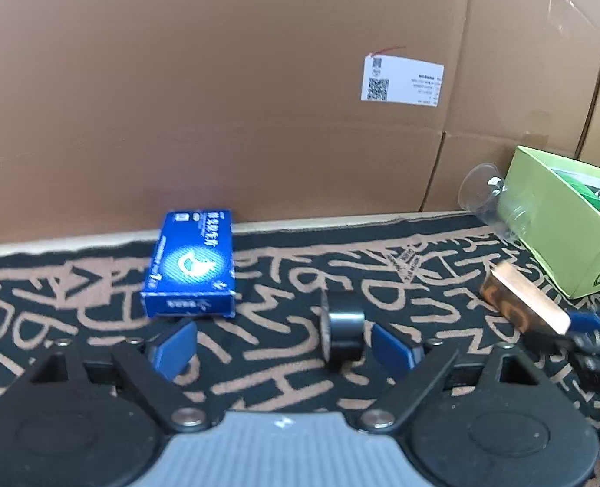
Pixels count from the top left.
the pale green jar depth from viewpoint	no pale green jar visible
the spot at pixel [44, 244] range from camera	0.226 m
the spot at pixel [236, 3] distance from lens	0.171 m
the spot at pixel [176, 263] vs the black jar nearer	the black jar
